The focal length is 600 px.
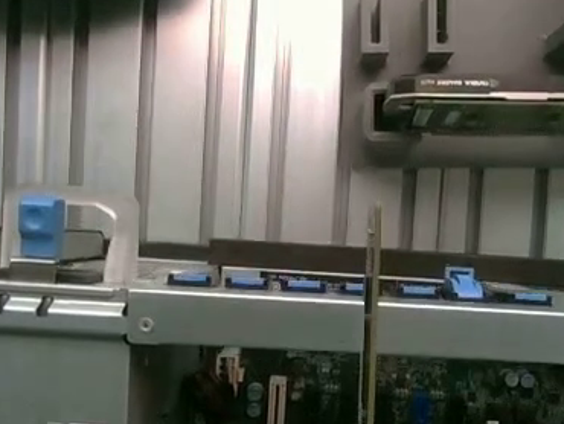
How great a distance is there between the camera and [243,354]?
1.123 ft

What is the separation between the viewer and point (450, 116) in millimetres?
301

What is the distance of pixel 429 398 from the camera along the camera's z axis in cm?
33.4

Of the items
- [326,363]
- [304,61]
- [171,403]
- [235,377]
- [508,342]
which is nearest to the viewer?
[508,342]

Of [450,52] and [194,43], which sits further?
[194,43]

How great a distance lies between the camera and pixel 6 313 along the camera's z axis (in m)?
0.196

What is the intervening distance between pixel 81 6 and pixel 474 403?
0.327 meters

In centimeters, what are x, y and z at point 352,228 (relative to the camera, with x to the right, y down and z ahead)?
(4.3, 1.0, 35.8)

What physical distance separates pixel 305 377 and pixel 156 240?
12.0 cm

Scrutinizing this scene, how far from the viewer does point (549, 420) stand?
1.082 feet

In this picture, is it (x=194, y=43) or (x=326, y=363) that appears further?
(x=194, y=43)

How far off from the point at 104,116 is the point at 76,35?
0.050m

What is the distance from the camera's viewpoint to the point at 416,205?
358 mm

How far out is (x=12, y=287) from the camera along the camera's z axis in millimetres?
199

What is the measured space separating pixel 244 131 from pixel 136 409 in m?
0.195

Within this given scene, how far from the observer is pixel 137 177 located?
36.5cm

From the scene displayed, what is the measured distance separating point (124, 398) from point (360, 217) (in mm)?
198

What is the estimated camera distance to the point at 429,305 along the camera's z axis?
189 millimetres

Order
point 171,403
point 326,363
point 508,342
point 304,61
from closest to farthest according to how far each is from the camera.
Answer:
point 508,342 < point 171,403 < point 326,363 < point 304,61

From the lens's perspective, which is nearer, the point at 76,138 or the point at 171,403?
the point at 171,403

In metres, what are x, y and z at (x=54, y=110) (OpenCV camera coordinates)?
(-0.134, -0.059, 0.370)

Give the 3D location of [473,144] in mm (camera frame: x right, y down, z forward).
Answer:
(114, -40, 354)

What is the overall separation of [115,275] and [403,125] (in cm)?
17.2
